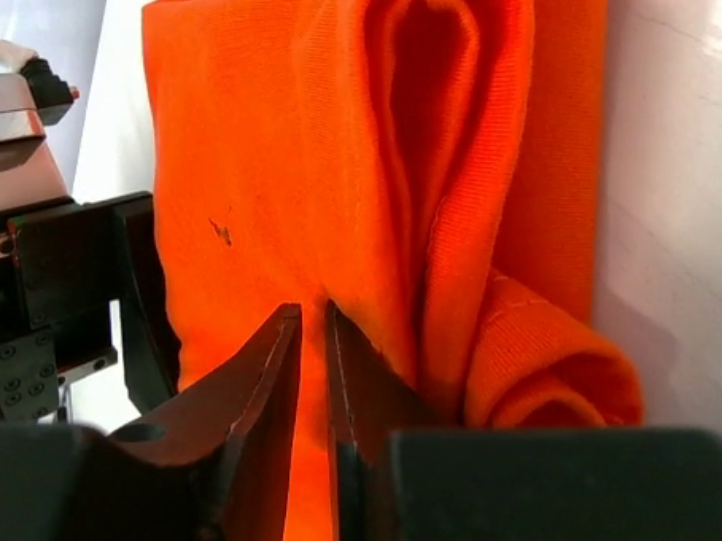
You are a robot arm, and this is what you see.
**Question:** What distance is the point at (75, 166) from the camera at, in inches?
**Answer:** About 28.5 in

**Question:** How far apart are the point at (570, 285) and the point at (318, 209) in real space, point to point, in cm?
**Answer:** About 5.0 cm

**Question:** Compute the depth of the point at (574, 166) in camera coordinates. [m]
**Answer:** About 0.108 m

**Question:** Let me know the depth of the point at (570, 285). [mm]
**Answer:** About 111 mm

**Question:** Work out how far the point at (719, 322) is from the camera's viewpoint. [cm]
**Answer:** About 9.3 cm

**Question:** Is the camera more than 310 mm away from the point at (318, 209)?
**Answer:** No

